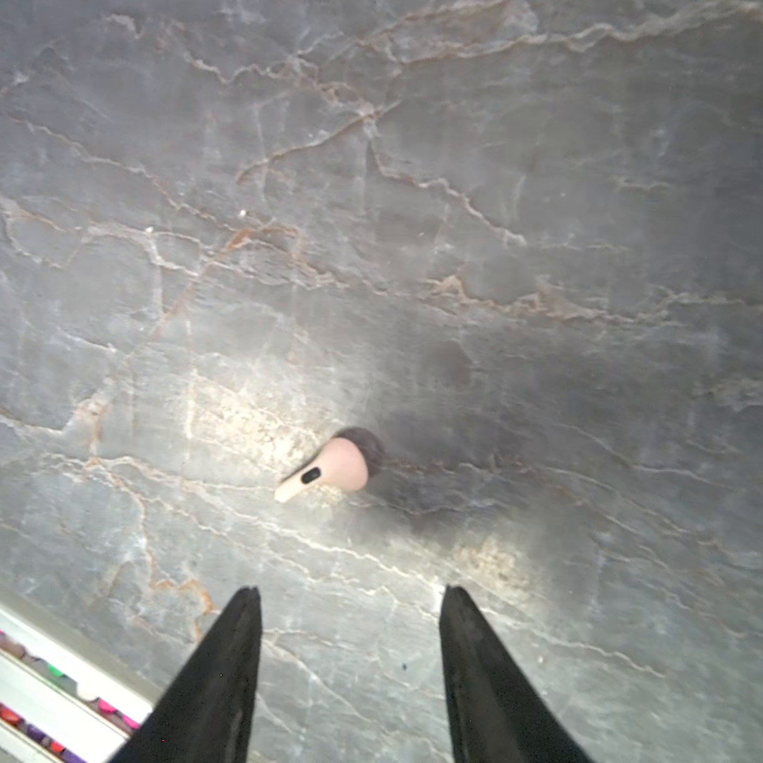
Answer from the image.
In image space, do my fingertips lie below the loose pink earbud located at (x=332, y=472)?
yes
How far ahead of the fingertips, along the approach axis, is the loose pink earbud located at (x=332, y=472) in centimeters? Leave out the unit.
4.8
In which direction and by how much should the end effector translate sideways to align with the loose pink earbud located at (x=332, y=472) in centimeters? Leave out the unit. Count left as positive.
0.6
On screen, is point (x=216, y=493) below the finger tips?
no
